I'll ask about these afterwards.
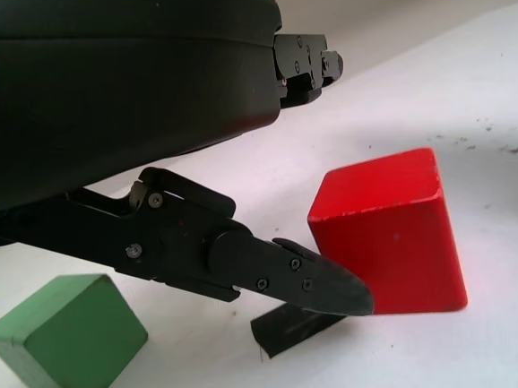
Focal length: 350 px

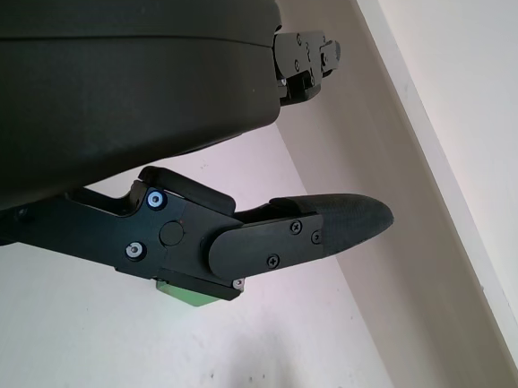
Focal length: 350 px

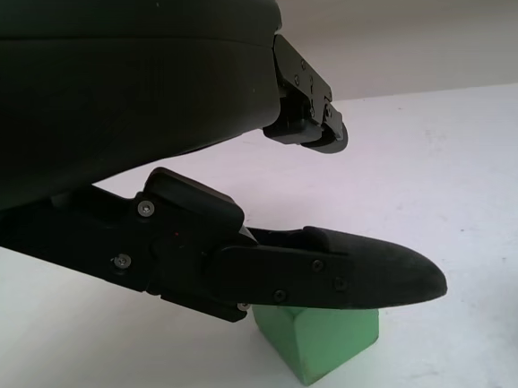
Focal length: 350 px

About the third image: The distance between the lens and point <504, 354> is 6.7 inches.
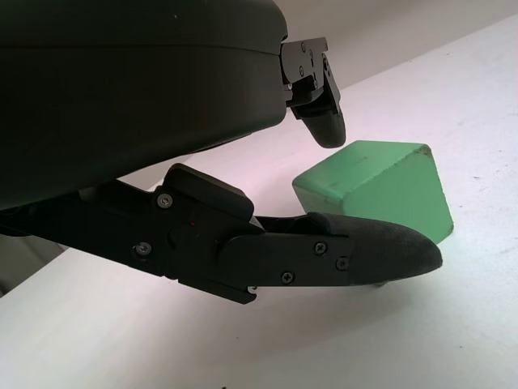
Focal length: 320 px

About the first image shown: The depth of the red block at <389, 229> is 4.6 inches.
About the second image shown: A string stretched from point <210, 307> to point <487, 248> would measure 20.1 inches.
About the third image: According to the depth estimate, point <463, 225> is 9.7 inches from the camera.
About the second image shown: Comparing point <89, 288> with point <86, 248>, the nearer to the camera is point <86, 248>.
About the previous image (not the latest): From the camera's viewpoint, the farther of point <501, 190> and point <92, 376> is point <501, 190>.
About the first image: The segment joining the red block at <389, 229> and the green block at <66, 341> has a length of 5.3 inches.
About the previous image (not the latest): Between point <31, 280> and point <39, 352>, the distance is 3.4 inches.
